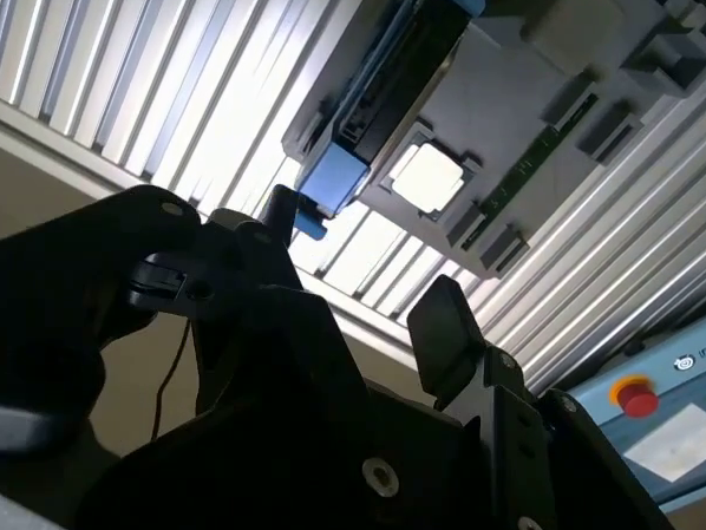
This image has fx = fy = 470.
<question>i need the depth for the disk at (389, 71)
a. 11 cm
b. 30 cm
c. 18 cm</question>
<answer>c</answer>
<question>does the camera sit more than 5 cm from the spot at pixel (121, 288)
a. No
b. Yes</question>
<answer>b</answer>
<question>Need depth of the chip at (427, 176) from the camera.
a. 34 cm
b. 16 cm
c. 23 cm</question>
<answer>a</answer>
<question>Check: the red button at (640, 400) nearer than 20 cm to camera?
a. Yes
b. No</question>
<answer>b</answer>
